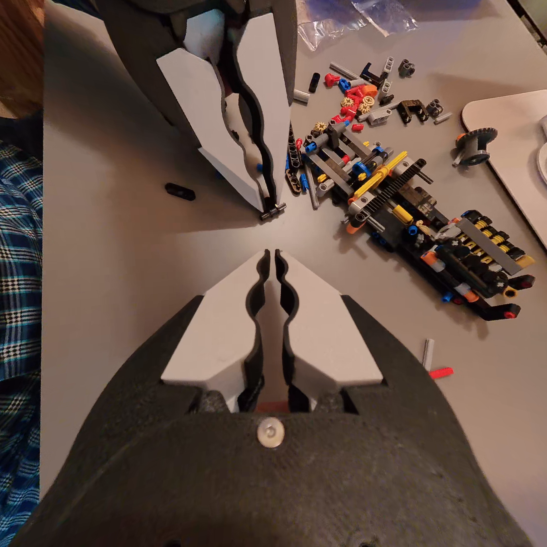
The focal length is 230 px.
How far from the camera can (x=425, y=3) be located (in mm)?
302

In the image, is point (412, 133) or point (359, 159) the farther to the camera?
point (412, 133)

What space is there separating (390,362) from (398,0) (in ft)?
1.502

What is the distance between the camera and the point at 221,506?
0.130 feet

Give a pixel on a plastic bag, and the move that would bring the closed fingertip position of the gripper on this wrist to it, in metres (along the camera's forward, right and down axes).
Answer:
(355,20), offset (0.117, 0.096, -0.281)

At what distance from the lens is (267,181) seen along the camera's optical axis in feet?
0.560

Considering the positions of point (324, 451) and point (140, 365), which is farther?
point (140, 365)

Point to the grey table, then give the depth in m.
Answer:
(118, 266), 0.160 m

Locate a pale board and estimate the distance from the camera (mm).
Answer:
(509, 133), 247 mm

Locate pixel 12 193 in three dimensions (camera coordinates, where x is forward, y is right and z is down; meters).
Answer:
(0.197, -0.224, -0.069)

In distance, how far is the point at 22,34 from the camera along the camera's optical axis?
419 mm

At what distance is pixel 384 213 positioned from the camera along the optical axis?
7.37 inches

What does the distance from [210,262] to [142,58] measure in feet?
0.369

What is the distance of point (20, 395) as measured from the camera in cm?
16.0

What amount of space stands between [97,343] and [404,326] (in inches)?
8.37

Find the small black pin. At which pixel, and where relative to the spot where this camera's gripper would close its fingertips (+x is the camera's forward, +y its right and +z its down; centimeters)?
[180, 191], offset (2.4, -7.2, -4.9)

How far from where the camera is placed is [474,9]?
12.35 inches

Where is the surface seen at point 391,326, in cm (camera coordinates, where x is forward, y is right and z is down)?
(17.3, 8.9, 4.0)

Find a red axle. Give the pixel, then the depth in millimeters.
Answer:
[441,373], 163 millimeters

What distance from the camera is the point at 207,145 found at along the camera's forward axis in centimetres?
13.6

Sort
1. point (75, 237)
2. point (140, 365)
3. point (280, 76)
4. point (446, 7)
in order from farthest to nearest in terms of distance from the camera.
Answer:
point (446, 7) > point (75, 237) > point (280, 76) > point (140, 365)

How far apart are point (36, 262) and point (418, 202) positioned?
298 mm

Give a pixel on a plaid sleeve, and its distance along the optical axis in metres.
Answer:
[17,266], 0.148 metres
